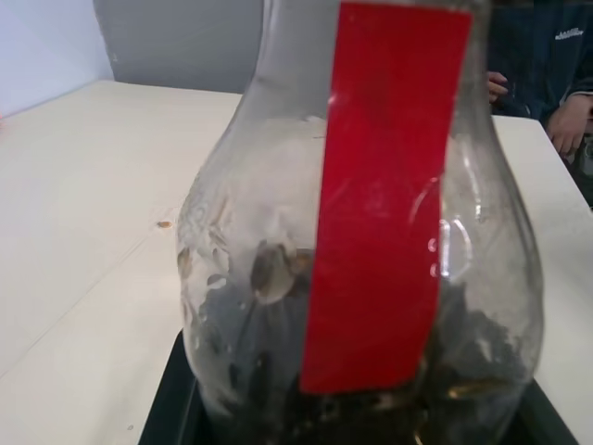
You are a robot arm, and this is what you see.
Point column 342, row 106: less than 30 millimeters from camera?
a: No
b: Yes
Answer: a
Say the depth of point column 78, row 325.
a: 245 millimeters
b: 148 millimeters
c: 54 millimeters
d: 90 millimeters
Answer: a
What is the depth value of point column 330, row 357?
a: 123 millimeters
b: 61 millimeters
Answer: b
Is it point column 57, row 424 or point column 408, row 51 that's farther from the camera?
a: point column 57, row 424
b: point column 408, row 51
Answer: a
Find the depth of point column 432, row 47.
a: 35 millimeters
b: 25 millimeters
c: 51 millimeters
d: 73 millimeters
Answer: d
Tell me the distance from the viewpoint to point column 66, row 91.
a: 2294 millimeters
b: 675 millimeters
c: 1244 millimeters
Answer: b
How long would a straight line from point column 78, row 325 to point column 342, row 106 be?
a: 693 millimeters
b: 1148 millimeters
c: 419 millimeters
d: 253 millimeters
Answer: d
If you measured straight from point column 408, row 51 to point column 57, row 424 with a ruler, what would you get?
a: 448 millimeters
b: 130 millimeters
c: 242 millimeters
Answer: c
